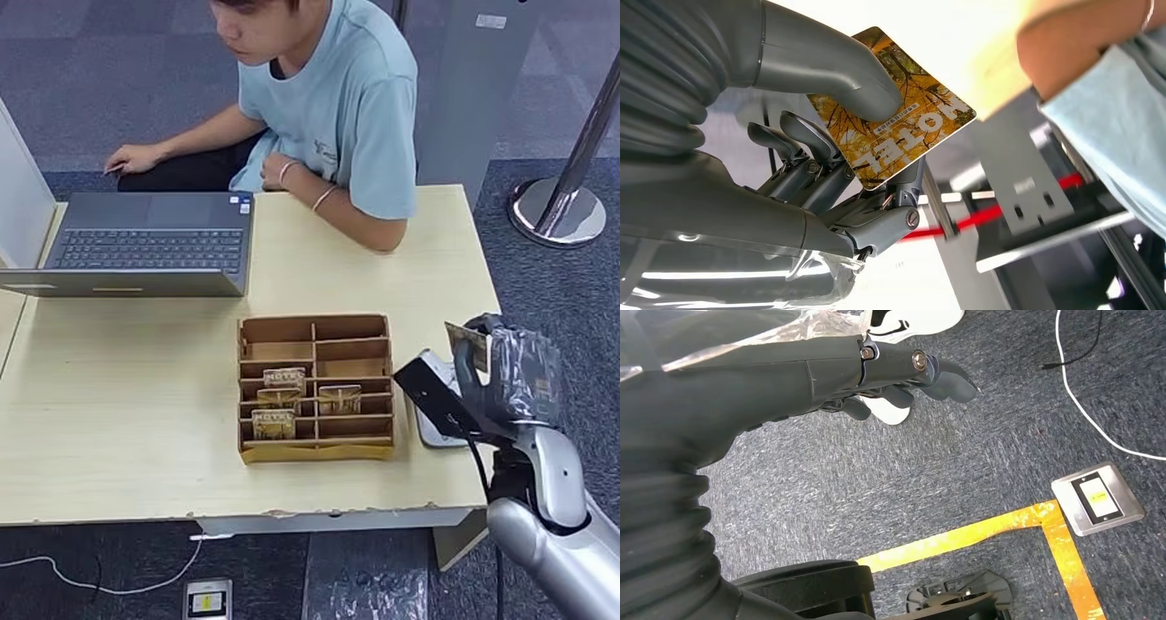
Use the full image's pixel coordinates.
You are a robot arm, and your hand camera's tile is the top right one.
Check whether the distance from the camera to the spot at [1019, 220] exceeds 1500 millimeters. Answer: No
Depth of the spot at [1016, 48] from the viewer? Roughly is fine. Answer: 41 centimeters
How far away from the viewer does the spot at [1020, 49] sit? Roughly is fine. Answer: 41 centimeters
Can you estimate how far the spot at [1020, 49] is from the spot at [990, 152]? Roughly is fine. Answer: 65 centimeters
